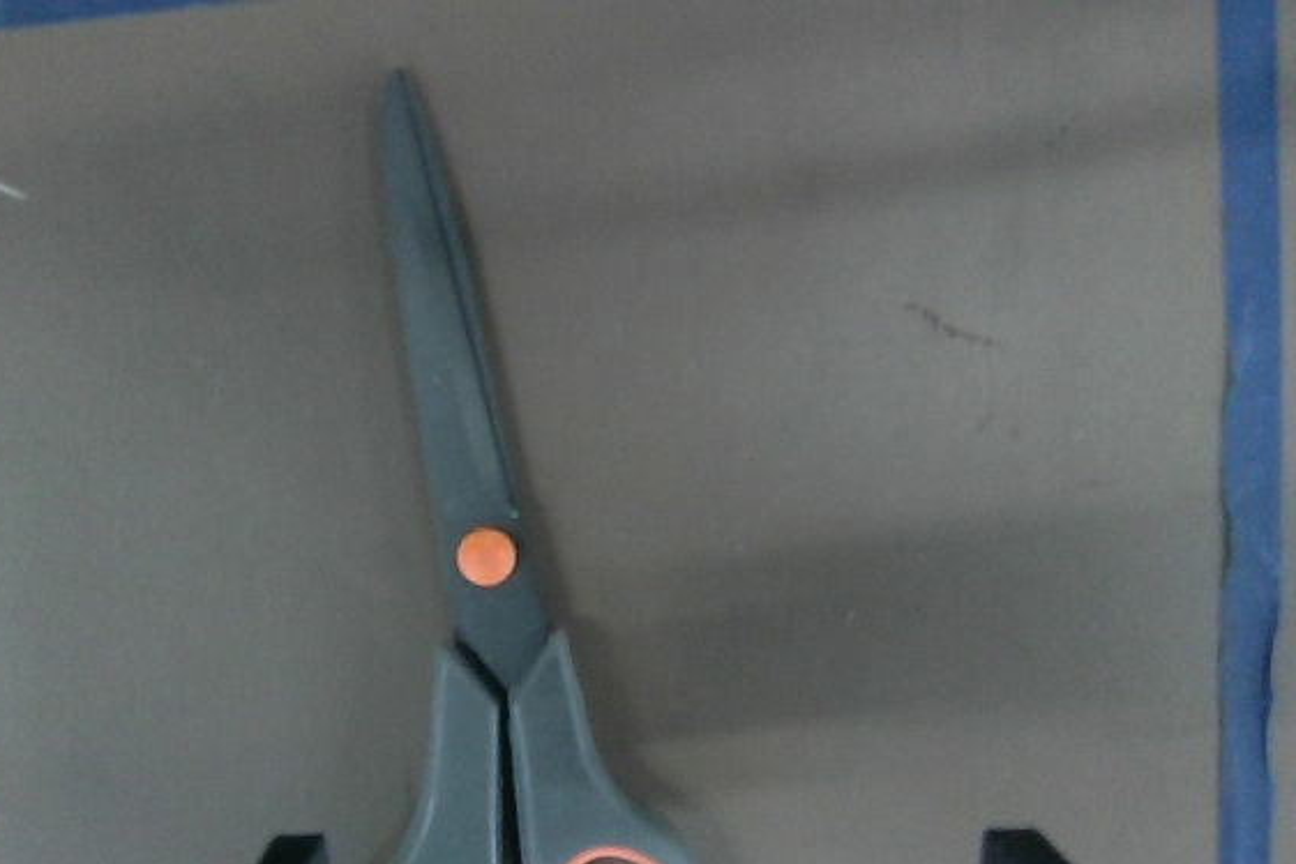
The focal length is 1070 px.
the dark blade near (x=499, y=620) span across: 0.013 m
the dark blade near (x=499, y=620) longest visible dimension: 0.102 m
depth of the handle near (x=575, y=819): 0.187 m
